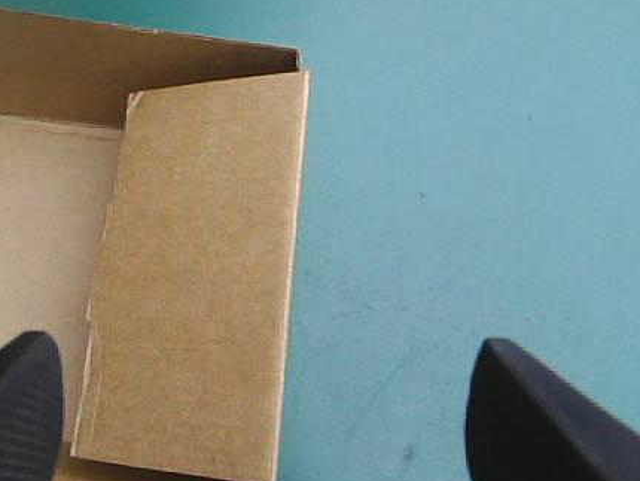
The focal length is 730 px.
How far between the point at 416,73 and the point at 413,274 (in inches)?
5.07

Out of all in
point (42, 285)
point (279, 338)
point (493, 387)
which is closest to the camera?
point (493, 387)

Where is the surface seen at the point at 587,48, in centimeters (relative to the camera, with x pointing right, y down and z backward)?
(17.1, -12.4, -48.5)

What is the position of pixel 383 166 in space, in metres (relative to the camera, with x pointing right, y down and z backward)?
(0.038, -0.045, -0.446)

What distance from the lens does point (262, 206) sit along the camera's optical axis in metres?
0.299

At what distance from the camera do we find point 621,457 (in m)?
0.089

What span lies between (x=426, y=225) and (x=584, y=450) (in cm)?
35.2

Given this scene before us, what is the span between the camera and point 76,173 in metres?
0.406

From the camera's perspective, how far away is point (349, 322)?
1.375 feet

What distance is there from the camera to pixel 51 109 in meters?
0.400

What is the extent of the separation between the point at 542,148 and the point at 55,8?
0.314 m

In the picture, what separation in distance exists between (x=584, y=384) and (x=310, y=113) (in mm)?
218

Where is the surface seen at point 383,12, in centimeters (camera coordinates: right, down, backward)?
(4.1, -14.7, -47.1)

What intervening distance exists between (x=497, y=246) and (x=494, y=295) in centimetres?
2.9

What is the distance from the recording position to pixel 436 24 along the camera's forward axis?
0.475 meters

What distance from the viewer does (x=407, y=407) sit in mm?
412

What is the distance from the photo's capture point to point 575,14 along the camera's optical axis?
0.491m

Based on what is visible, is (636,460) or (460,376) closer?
(636,460)

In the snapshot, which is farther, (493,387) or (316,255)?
(316,255)

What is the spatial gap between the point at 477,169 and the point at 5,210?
10.86 inches

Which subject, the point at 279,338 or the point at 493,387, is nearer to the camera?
the point at 493,387

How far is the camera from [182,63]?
0.347m

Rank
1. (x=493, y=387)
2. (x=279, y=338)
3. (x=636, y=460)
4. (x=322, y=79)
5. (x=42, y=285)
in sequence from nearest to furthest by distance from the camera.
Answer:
(x=636, y=460) → (x=493, y=387) → (x=279, y=338) → (x=42, y=285) → (x=322, y=79)
